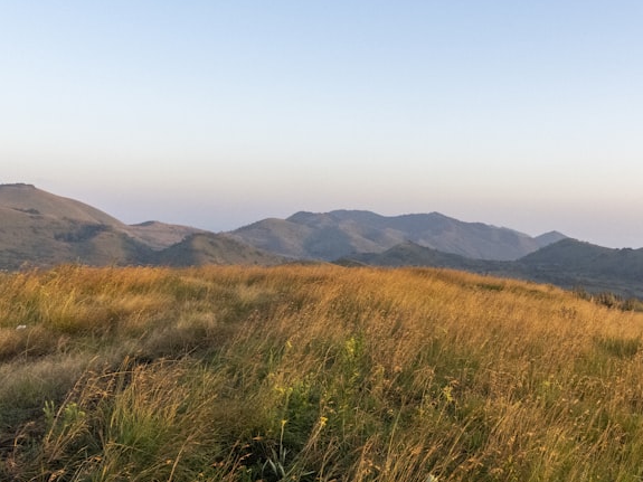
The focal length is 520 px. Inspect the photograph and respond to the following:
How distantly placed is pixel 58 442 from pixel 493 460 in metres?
2.92

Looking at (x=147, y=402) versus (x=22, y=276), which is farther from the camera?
(x=22, y=276)

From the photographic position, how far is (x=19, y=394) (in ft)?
16.1

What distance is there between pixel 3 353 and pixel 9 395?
1966 mm

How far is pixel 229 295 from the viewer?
10.5 m

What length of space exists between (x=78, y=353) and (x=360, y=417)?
3625mm

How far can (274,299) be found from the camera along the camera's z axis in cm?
999

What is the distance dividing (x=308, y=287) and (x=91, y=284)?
4069 millimetres

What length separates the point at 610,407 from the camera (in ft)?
16.8

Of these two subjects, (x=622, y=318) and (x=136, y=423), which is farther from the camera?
(x=622, y=318)

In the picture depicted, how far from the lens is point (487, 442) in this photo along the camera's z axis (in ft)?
13.1

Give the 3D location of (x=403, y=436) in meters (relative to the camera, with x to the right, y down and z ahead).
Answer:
(0.61, 1.40, 3.81)

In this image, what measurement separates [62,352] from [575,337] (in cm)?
741

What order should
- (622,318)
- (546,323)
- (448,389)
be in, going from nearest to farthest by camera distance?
1. (448,389)
2. (546,323)
3. (622,318)

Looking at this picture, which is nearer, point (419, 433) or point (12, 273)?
point (419, 433)

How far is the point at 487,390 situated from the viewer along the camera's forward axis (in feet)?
18.1

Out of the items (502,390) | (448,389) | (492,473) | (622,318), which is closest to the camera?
(492,473)

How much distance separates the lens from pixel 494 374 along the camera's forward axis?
5.51 meters

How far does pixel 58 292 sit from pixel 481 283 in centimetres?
1384

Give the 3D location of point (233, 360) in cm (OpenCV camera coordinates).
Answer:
(-86, 120, 552)

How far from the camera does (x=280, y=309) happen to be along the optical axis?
27.0ft

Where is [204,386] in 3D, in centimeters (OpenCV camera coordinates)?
(-91, 116, 444)

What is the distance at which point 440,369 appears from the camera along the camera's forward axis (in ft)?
19.2
